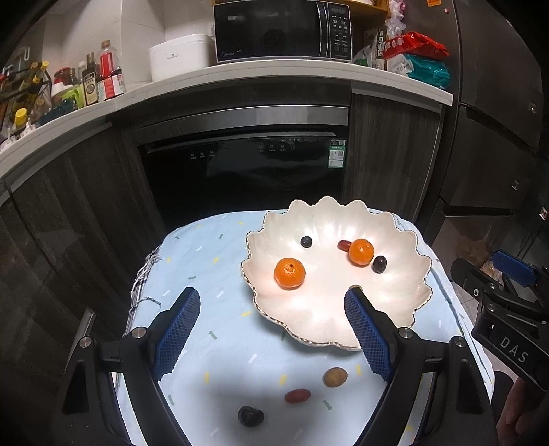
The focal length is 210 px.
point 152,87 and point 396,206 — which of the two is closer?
point 152,87

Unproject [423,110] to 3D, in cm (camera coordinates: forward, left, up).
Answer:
(41.2, -43.1, 34.5)

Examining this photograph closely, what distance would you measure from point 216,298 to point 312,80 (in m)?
0.50

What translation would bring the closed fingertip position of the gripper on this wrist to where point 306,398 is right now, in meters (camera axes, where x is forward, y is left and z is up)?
(0.055, -0.040, -0.154)

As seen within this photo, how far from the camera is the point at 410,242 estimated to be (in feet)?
0.98

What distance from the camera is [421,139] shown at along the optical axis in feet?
1.55

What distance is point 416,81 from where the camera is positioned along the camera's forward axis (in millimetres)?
337

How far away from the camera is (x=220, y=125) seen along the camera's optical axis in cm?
46.9

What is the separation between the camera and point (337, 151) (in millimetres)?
518

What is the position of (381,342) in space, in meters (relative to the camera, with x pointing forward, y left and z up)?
(0.066, -0.042, -0.042)

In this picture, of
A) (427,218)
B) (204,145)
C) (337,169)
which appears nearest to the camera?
(204,145)

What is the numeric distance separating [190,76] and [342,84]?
35.6 cm

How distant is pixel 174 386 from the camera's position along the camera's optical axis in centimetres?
19.8

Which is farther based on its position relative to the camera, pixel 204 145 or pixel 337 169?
pixel 337 169

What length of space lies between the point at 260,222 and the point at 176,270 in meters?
0.20

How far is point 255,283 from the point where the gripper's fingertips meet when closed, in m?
0.15

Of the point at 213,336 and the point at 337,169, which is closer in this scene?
the point at 213,336

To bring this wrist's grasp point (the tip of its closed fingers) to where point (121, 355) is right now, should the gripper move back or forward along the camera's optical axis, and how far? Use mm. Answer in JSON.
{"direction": "back", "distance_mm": 78}

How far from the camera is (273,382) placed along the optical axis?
0.21 metres

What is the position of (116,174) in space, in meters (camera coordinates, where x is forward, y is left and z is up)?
(0.454, 0.426, 0.159)

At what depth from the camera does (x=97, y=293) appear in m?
0.36

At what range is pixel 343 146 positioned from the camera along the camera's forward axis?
508 millimetres

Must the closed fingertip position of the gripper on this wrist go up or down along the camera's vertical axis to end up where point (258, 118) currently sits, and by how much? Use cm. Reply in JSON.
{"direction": "up", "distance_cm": 31.0}

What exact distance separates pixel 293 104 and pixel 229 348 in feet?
1.68

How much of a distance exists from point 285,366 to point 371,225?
280 millimetres

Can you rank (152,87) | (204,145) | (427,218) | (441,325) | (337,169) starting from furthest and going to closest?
(427,218)
(337,169)
(204,145)
(152,87)
(441,325)

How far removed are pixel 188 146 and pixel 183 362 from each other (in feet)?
1.63
